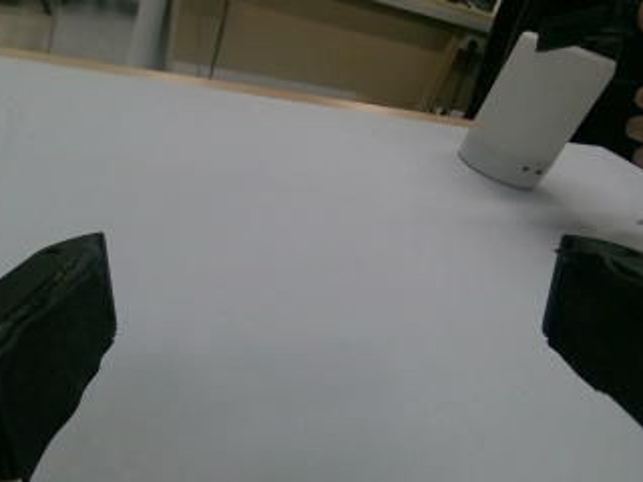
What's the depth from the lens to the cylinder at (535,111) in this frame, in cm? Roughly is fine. around 39 cm
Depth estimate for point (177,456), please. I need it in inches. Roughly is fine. around 5 in
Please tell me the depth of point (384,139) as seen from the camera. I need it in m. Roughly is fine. around 0.42 m
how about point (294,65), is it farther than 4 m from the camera no
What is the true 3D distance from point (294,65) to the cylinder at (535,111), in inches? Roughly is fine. around 56 in
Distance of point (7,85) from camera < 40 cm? yes
